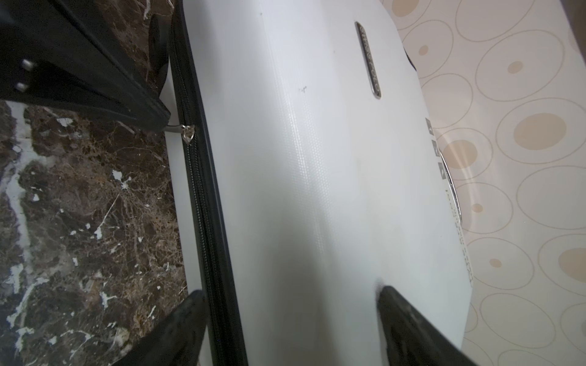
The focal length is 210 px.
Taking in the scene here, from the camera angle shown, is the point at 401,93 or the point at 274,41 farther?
the point at 401,93

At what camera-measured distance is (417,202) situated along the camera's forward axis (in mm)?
162

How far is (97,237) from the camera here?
0.197 m

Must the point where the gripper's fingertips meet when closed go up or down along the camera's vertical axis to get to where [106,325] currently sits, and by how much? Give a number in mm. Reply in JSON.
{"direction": "down", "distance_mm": 72}

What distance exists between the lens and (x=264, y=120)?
0.304ft

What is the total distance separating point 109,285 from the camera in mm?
195

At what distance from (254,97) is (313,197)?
51 mm

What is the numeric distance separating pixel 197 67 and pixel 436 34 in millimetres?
515

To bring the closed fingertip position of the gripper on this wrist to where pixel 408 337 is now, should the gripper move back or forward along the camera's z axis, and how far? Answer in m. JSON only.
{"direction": "back", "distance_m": 0.024}

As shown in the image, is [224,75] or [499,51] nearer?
[224,75]

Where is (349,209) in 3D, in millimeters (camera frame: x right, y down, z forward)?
(26, 12, 93)

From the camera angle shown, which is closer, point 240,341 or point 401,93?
point 240,341

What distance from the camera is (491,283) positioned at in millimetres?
436

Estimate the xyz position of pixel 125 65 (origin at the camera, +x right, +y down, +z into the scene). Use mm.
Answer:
(-96, -62, 117)

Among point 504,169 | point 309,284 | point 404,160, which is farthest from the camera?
point 504,169

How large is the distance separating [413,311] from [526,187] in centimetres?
49.0

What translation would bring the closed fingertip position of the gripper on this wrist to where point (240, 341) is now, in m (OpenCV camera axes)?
(-0.026, 0.023, 0.006)

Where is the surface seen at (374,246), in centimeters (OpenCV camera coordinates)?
(4.0, 2.9, 10.0)

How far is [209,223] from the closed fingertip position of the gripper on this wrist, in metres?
0.060

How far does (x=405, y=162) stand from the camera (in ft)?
0.535

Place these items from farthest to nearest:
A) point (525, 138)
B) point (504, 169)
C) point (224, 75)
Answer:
point (504, 169) > point (525, 138) > point (224, 75)

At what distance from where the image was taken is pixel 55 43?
0.089 metres

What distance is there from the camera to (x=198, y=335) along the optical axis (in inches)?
3.40

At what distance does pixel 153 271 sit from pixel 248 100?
216 mm

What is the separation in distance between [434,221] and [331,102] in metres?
0.153

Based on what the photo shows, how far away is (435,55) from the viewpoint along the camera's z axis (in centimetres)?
43.2

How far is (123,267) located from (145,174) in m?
0.092
